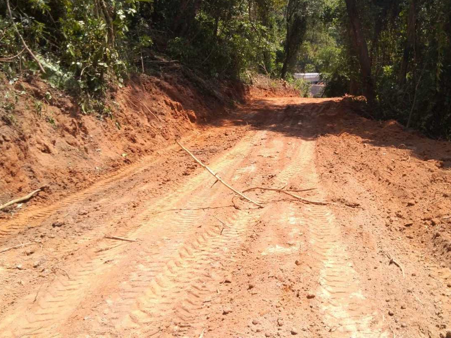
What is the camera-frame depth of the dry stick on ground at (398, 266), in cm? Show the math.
Edge pixels: (388, 255), (404, 277)
Actual size parallel to the image plane ≈ 25.6 cm
Size in pixels = √((404 − 388)² + (277 − 255)²) = 27 px
Focal length ≈ 430 px
Distance = focal length × actual size ÷ size in pixels = 430 × 25.6 ÷ 27 = 407.7 cm
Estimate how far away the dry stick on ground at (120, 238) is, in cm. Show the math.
Edge pixels: (104, 236), (136, 241)
Actual size parallel to the image plane ≈ 33.3 cm
Size in pixels = √((136 − 104)² + (241 − 236)²) = 32 px
Distance = focal length × actual size ÷ size in pixels = 430 × 33.3 ÷ 32 = 447.5 cm
